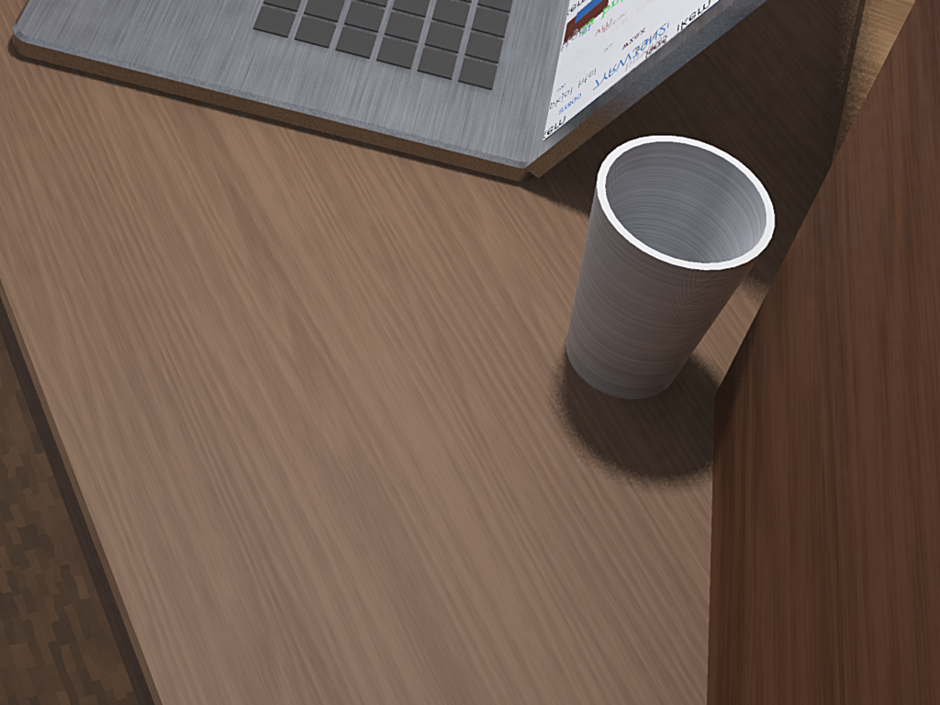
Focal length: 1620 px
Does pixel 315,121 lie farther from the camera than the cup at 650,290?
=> yes
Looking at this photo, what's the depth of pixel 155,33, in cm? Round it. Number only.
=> 72
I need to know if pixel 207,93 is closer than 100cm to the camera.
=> yes
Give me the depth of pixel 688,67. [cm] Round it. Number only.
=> 79
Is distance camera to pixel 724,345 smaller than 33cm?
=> no
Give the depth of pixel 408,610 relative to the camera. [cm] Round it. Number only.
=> 57
